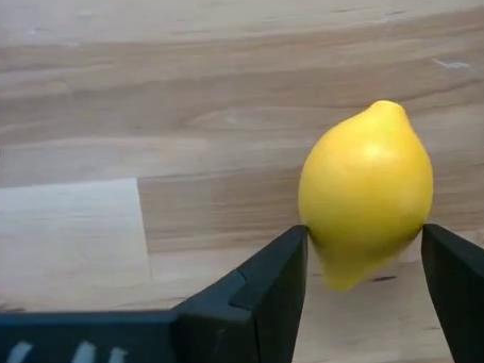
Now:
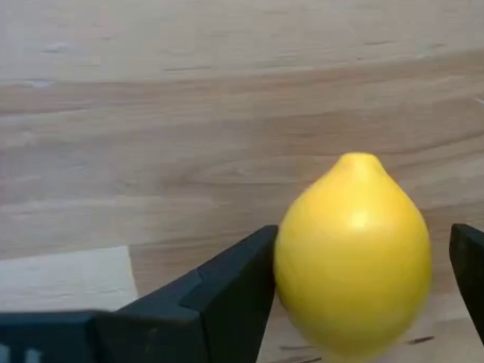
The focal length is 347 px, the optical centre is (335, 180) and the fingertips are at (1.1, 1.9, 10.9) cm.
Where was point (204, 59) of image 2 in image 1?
[202, 24]
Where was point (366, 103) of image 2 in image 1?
[335, 63]
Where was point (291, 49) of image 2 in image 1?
[272, 16]
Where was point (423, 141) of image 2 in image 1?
[386, 96]
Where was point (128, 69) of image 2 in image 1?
[141, 32]
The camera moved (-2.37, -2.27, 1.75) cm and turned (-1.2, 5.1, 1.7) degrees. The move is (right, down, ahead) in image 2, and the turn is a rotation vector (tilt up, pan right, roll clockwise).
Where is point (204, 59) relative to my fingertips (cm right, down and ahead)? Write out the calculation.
Same point in image 1: (202, 24)
Lens distortion: small
Without the rotation = (202, 24) rotated by (1.2, -5.1, -1.7) degrees = (159, 13)
Disparity in y = 13 - 59 = -46 px
Pixels from centre = 13 - 180 = -167 px
Depth = (focal length * move down - pixels from centre * move ahead) / disparity = (347 * (-2.27) - (-167) * 1.75) / (-46) = (-787.69 - (-292.25)) / (-46) = -495.44 / (-46) = 10.8 cm
Right of the camera = (x - centre x) * depth / focal length = (204 - 335) * 10.8 / 347 = -4.1 cm
Down from the camera = (y - centre y) * depth / focal length = (59 - 180) * 10.8 / 347 = -3.8 cm
From the fingertips = (right, down, depth) - fingertips = (-4.1, -3.8, 10.8) - (1.1, 1.9, 10.9) = (-5.2, -5.7, -0.1) cm
Would the fingertips close on that exact spot? no
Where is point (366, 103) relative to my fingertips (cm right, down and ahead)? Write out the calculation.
Same point in image 1: (335, 63)
Lens distortion: small
Without the rotation = (335, 63) rotated by (1.2, -5.1, -1.7) degrees = (300, 55)
Disparity in x = 300 - 366 = -66 px
Pixels from centre = 300 - 335 = -35 px
Depth = (focal length * move right - pixels from centre * move ahead) / disparity = (347 * (-2.37) - (-35) * 1.75) / (-66) = (-822.39 - (-61.25)) / (-66) = -761.14 / (-66) = 11.5 cm
Right of the camera = (x - centre x) * depth / focal length = (366 - 335) * 11.5 / 347 = 1.0 cm
Down from the camera = (y - centre y) * depth / focal length = (103 - 180) * 11.5 / 347 = -2.6 cm
From the fingertips = (right, down, depth) - fingertips = (1.0, -2.6, 11.5) - (1.1, 1.9, 10.9) = (-0.1, -4.5, 0.6) cm
Would the fingertips close on that exact spot? no
